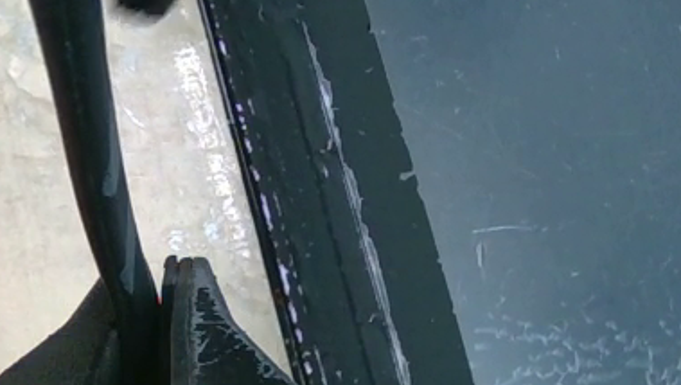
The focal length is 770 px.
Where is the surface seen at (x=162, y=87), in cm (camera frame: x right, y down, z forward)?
(-11.8, -6.9, 49.6)

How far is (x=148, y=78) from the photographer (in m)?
0.493

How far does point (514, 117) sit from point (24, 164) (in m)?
0.351

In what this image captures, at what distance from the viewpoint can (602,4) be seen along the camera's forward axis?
2.117 feet

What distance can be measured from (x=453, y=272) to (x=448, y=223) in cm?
3.3

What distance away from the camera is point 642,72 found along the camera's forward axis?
0.648 metres

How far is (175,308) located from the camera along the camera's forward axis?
0.115 meters

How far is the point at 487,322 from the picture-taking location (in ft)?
1.824

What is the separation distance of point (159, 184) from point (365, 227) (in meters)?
0.141

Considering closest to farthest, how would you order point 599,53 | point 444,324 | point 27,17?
point 27,17, point 444,324, point 599,53

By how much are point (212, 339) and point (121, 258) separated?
0.054 ft

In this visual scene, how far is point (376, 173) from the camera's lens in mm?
539

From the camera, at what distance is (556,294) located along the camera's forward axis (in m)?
0.581

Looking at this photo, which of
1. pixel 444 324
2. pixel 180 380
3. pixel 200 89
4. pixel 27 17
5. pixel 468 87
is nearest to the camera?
pixel 180 380

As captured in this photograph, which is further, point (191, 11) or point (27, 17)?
point (191, 11)

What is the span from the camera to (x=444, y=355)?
1.757 ft

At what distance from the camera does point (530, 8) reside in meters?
0.616

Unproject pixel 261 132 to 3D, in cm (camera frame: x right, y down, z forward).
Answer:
(-5.4, -4.0, 51.1)

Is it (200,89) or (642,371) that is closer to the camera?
(200,89)

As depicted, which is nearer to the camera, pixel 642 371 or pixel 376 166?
pixel 376 166

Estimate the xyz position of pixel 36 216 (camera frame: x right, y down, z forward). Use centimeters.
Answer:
(-18.5, 1.5, 44.9)

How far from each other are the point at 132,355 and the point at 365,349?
0.426 meters

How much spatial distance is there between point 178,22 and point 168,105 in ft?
0.194
